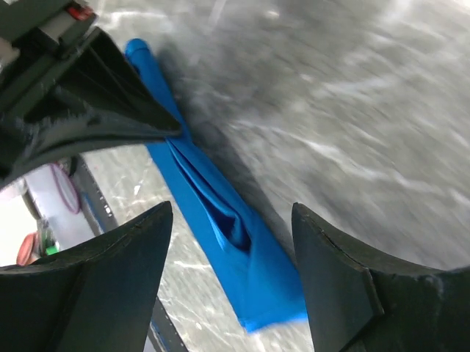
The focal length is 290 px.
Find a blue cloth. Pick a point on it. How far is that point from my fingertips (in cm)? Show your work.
Where the fingertips would meet: pixel (230, 210), depth ~ 14.9 cm
Blue cloth: pixel (258, 278), depth ~ 19.4 cm
Forward = object depth - fingertip depth = 19.4 - 14.9 = 4.5 cm
Right of the fingertips ~ 1.8 cm
Down from the fingertips ~ 5.1 cm
Distance = sqrt(forward**2 + right**2 + down**2) = sqrt(4.5**2 + 1.8**2 + 5.1**2) = 7.0 cm
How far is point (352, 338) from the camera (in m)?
0.072
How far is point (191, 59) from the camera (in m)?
0.216
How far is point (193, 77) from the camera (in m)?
0.221
